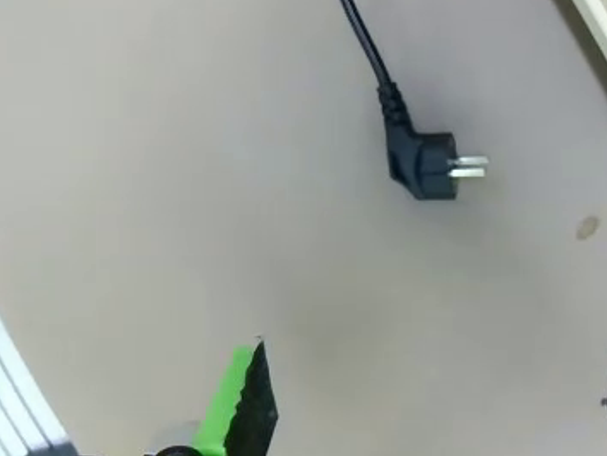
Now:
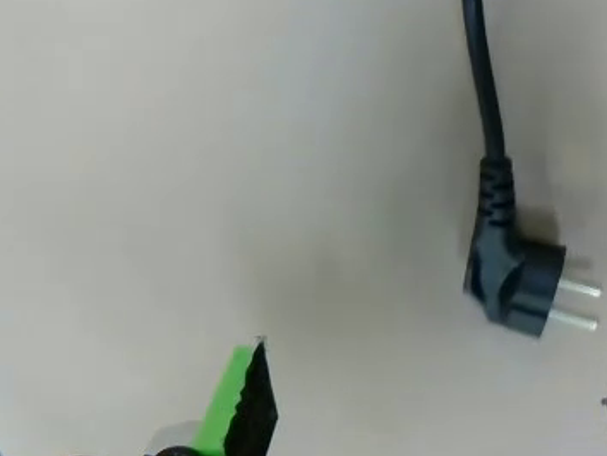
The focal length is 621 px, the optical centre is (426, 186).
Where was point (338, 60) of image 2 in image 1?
[277, 59]
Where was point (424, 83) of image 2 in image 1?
[333, 58]
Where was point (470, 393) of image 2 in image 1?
[425, 271]
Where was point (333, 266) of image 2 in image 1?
[303, 196]
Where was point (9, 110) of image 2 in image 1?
[61, 150]
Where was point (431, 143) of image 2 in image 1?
[347, 95]
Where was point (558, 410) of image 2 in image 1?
[497, 272]
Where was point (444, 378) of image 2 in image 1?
[403, 263]
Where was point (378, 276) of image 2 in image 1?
[335, 195]
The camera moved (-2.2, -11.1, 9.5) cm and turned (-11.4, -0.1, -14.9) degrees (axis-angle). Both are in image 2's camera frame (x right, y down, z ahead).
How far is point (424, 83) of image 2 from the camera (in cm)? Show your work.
In image 1: (333, 58)
Lens distortion: small
Without the rotation = (333, 58) rotated by (11.4, 0.1, 14.9) degrees = (383, -98)
Disparity in y = -98 − 83 = -181 px
Pixels from centre = -98 − 186 = -284 px
Depth = (focal length × move down − pixels from centre × move ahead) ÷ disparity = (621 × (-11.1) − (-284) × 9.5) ÷ (-181) = (-6893.1 − (-2698)) ÷ (-181) = -4195.1 ÷ (-181) = 23.2 cm
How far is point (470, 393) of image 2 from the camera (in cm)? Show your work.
In image 1: (425, 271)
Lens distortion: too large to triangulate
Estimated depth ≈ 25.5 cm
